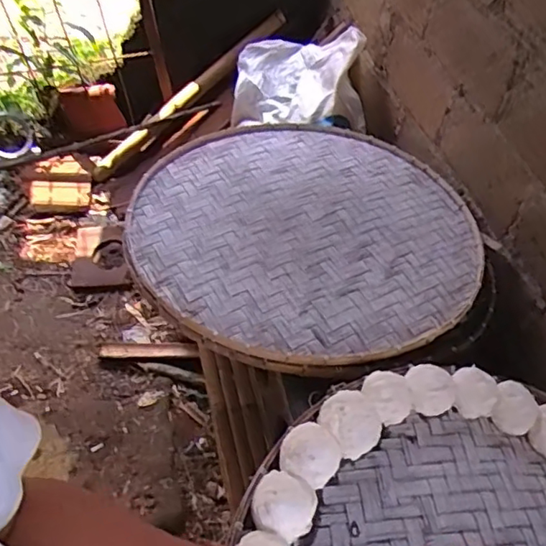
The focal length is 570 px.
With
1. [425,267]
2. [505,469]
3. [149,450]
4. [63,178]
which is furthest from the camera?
[63,178]

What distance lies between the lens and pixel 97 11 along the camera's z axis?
226.0 centimetres

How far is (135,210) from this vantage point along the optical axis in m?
1.13

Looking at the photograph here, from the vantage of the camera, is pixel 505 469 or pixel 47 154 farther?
pixel 47 154

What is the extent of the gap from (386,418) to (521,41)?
727 mm

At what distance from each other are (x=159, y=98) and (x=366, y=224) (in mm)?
977

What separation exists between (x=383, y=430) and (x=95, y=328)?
102.0 centimetres

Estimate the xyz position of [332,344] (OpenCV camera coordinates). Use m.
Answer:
(0.099, 0.120, 0.961)

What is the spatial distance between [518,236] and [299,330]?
518mm

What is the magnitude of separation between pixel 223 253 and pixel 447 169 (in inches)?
23.41

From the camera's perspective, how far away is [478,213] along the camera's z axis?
125.1 cm

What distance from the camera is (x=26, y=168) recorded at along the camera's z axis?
1836 millimetres

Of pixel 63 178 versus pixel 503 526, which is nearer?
pixel 503 526

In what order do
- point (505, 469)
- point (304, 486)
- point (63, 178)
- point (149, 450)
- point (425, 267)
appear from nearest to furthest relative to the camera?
point (304, 486) → point (505, 469) → point (425, 267) → point (149, 450) → point (63, 178)

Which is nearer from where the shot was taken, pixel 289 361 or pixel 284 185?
pixel 289 361

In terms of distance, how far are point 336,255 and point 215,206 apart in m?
0.26

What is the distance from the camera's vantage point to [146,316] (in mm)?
1662

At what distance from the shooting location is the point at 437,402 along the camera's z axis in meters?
0.90

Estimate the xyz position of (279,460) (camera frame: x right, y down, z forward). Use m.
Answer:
(0.010, 0.265, 0.813)

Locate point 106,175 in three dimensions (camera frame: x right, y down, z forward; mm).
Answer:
(-562, -329, 1941)

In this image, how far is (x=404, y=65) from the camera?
1.46 metres

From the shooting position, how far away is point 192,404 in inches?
60.11

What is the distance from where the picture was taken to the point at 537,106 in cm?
104.8
